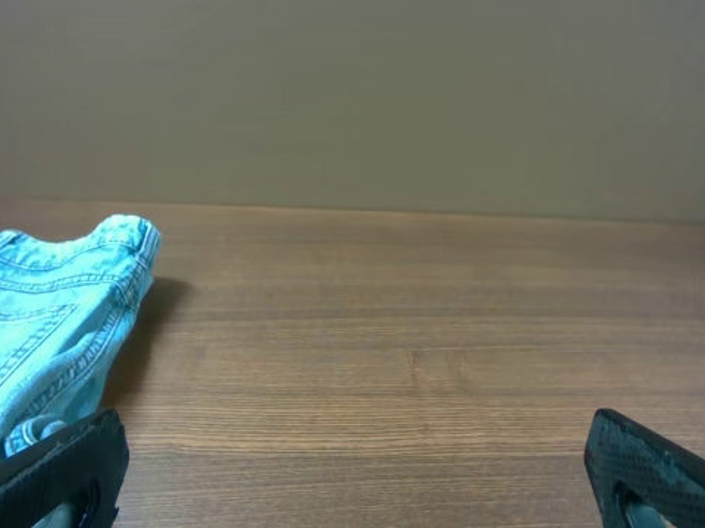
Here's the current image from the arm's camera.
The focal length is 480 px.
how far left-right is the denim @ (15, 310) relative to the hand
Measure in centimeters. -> left: 26.7 centimeters
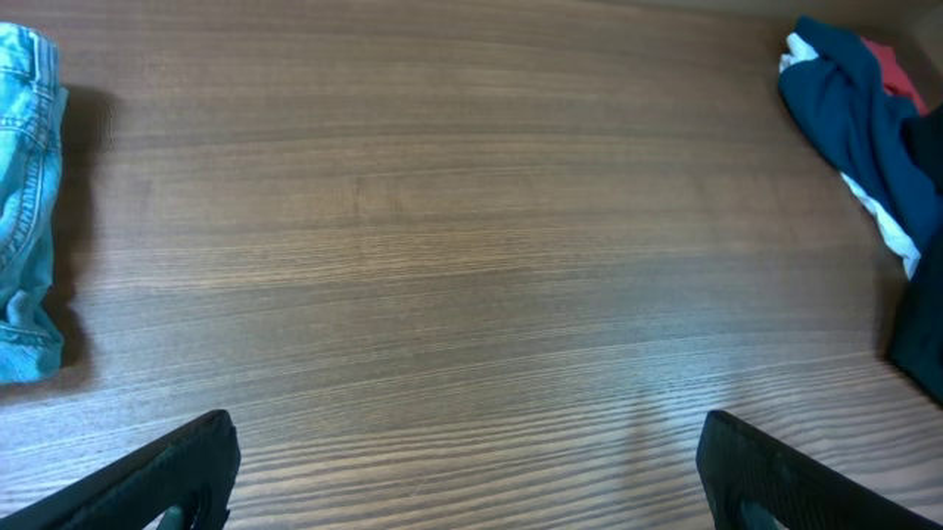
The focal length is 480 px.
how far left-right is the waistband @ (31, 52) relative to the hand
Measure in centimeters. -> left: 31.9 centimeters
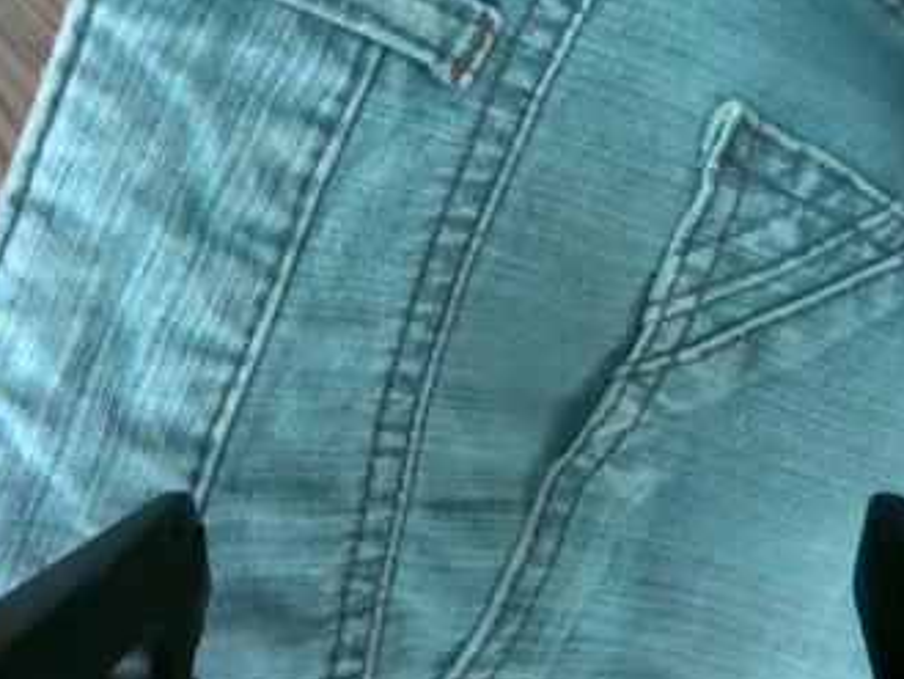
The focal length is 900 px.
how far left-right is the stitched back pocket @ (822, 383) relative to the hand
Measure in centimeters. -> right: 6.4 centimeters
